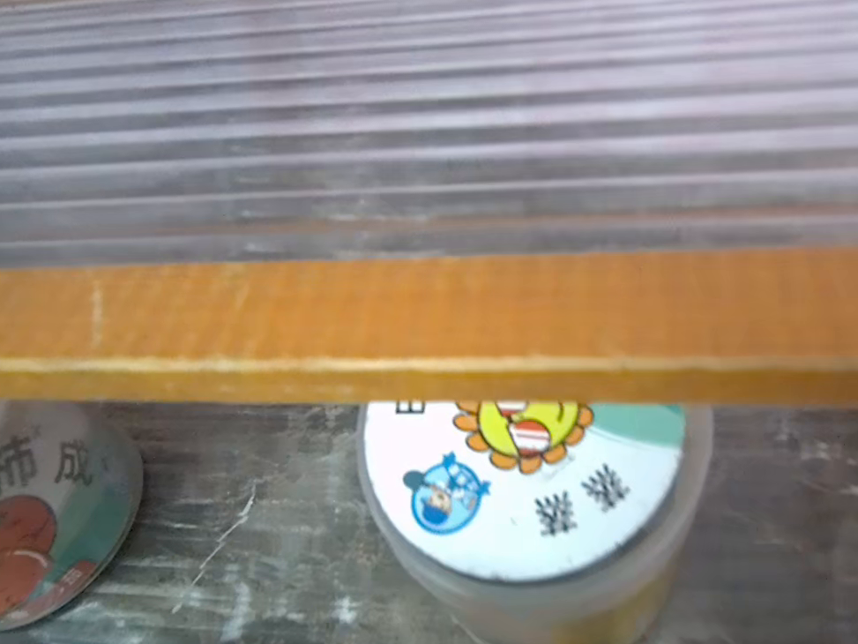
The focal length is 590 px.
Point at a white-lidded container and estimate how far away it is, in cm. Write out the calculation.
Position in the image: (532, 502)
Opposite edges: (386, 538), (684, 538)
Size in pixels = 684 - 386 = 298 px
Physical size ≈ 6.7 cm
Depth = focal length * physical size / size in pixels = 590 * 6.7 / 298 = 13.3 cm
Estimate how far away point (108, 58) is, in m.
0.145
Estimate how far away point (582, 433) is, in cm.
13.7
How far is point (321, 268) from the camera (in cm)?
9.4
